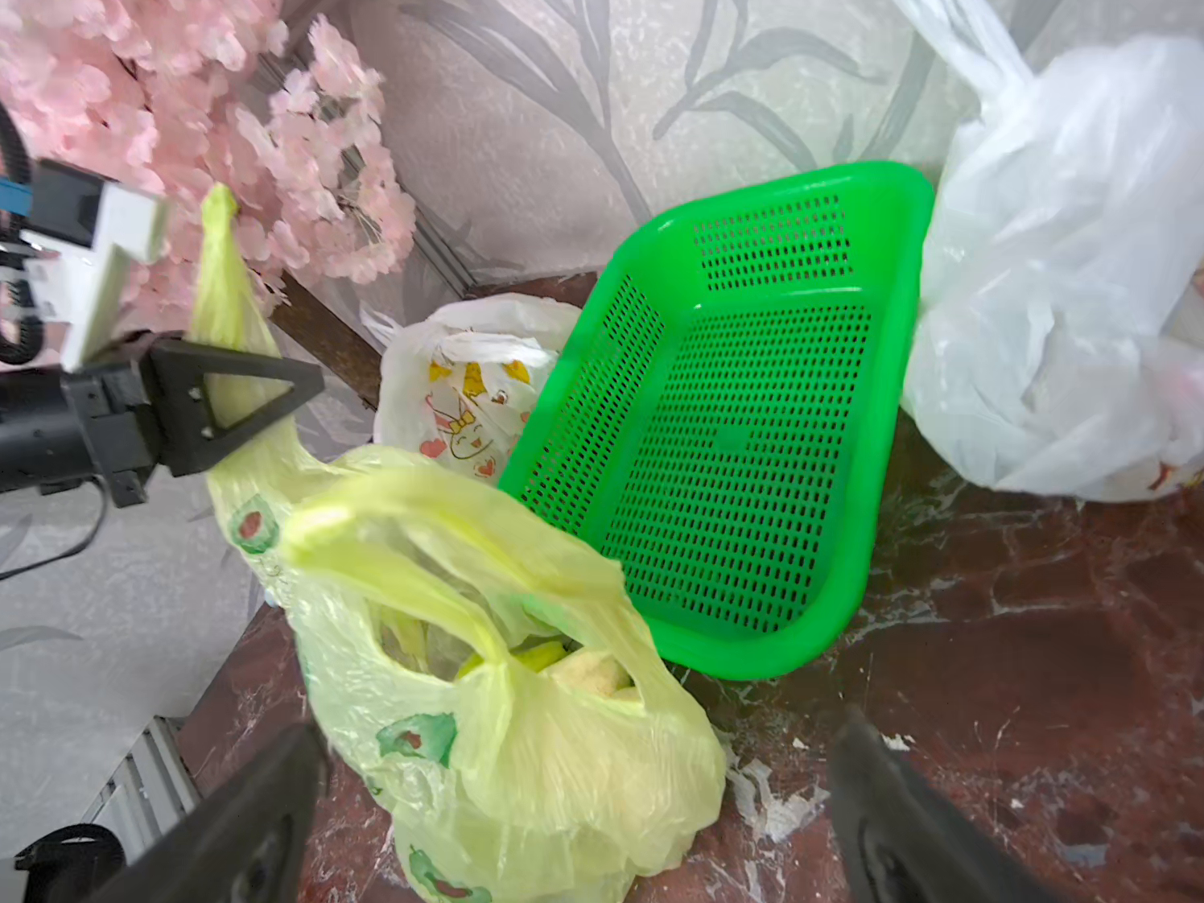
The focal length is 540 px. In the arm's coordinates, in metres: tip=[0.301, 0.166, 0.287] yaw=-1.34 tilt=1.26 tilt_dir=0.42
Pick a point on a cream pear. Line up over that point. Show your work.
Cream pear: pixel (596, 673)
Spot straight below the gripper: (859, 895)
Error right in the image ≈ -0.053 m
Error up in the image ≈ 0.057 m
Image right, in the arm's axes = (cos(yaw), sin(yaw)) = (cos(-1.34), sin(-1.34)) = (0.229, -0.973)
Image up, in the arm's axes = (-sin(yaw), cos(yaw)) = (0.973, 0.229)
Move = error right × image right + error up × image up = -0.053 × (0.229, -0.973) + 0.057 × (0.973, 0.229) = (0.043, 0.065) m
Goal = tip + move = (0.301, 0.166) + (0.043, 0.065) = (0.344, 0.231) m
Length of the move = √(0.043² + 0.065²) = 0.078 m
Lined up to begin with (within 0.02 m)? 0.078 ≥ 0.02, so no
